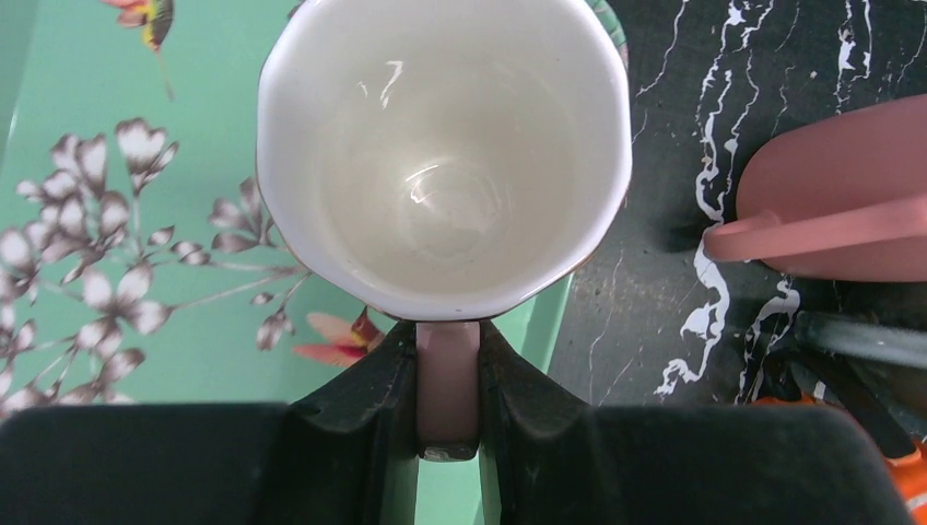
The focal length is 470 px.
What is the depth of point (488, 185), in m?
0.127
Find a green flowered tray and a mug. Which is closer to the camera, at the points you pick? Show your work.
Green flowered tray: pixel (109, 109), depth ~ 24.0 cm
Mug: pixel (448, 153), depth ~ 12.6 cm
Depths: 12.6 < 24.0
Answer: mug
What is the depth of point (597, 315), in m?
0.256
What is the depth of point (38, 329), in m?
0.243
